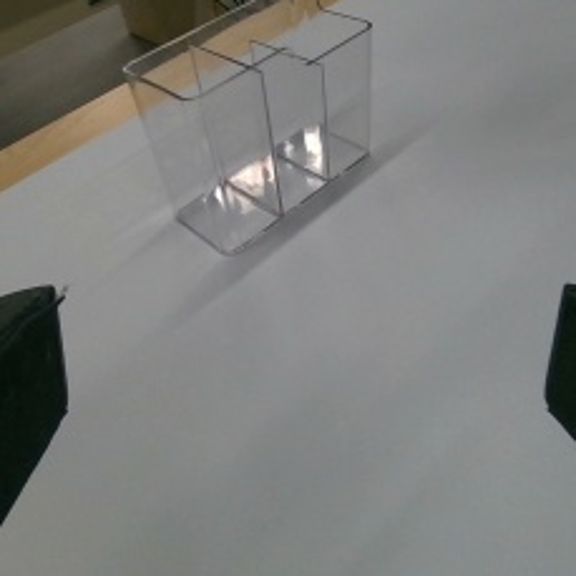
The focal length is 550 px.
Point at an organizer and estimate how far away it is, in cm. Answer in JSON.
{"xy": [250, 91], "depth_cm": 26.2}
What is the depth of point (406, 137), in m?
0.37
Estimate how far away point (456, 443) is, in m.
0.22
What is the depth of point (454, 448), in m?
0.22
